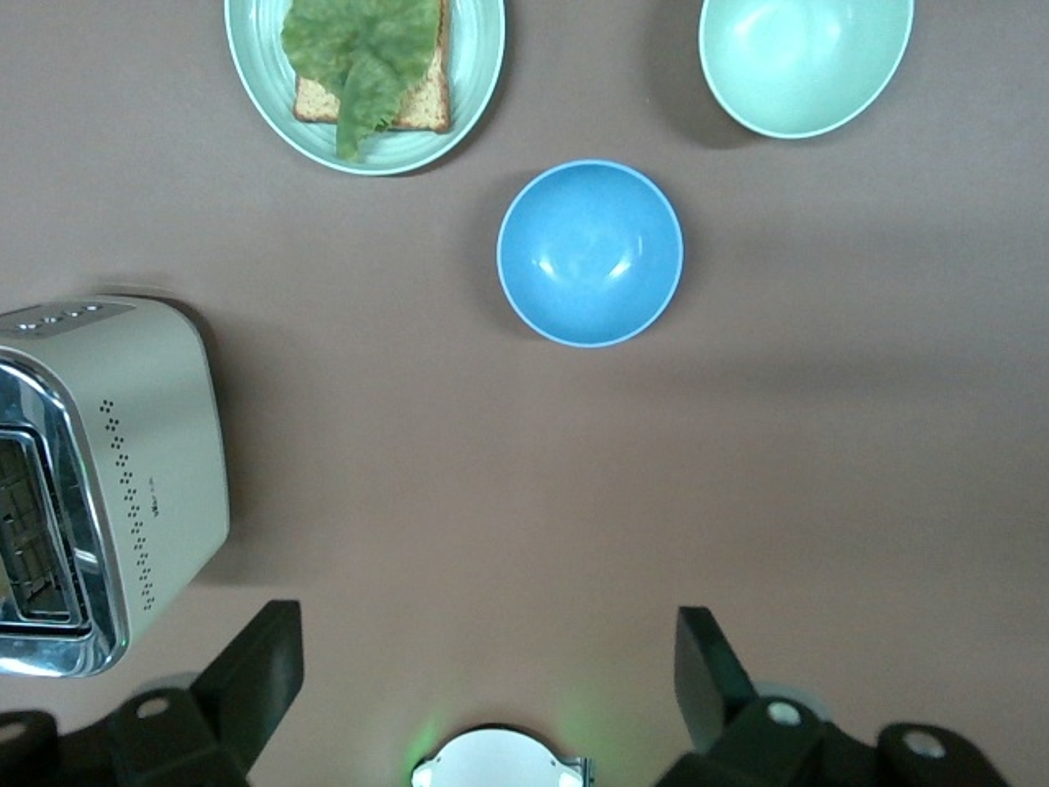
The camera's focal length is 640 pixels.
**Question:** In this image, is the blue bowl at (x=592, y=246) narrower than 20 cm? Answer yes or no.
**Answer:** yes

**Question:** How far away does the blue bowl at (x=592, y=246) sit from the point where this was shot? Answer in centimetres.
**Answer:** 50.2 cm

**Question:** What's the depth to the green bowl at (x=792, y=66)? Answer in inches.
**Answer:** 17.9 in

